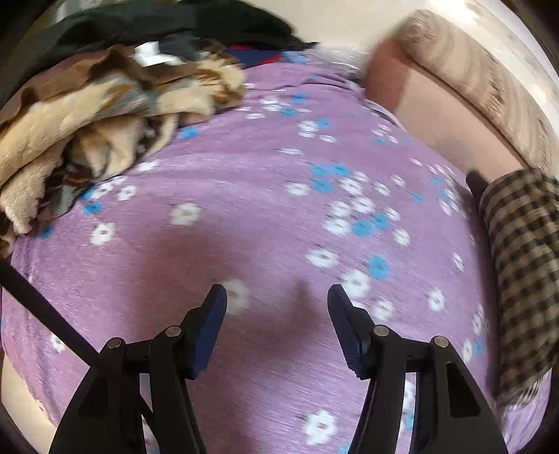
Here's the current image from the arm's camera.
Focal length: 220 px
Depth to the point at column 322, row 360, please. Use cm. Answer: 12.6 centimetres
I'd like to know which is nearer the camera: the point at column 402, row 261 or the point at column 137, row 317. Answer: the point at column 137, row 317
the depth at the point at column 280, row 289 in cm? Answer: 15.0 centimetres
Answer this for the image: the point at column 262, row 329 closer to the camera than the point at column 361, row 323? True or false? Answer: false
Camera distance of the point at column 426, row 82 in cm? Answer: 31.4 centimetres
